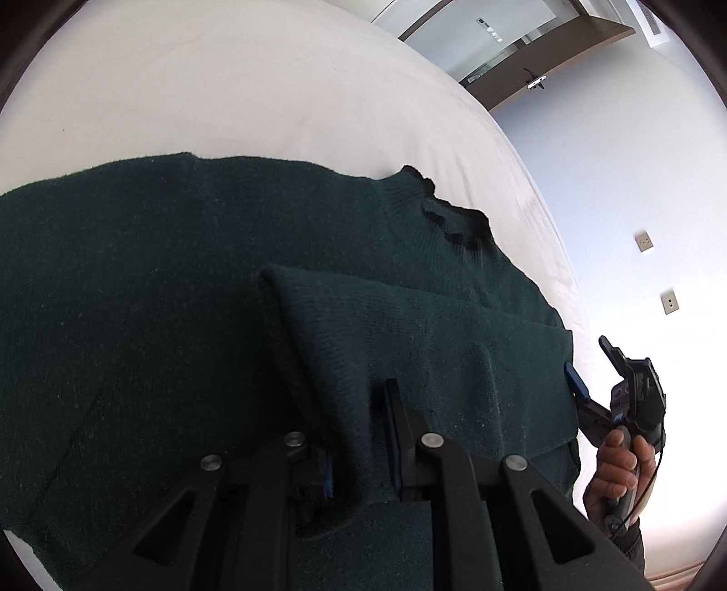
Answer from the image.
Hey, which is nearer the camera, the dark green knit sweater seen at (136, 282) or the point at (559, 309)?
=> dark green knit sweater seen at (136, 282)
Hey, which is nearer the camera, the point at (157, 231) or the point at (570, 338)?
=> point at (157, 231)
Hey, which is nearer the camera, the point at (401, 214) or the point at (444, 186)?
=> point at (401, 214)
Hey, which is nearer the camera, the point at (406, 143) or the point at (203, 154)?
=> point at (203, 154)
What is the Euclidean distance between the point at (401, 214) and the dark green knit sweater seen at (136, 282) in millimeters? Leave out the unit.
=> 139
Roughly how far is the point at (559, 309) from the point at (157, 231) in the actual scene in millimeters? Leave out the unit.
=> 425
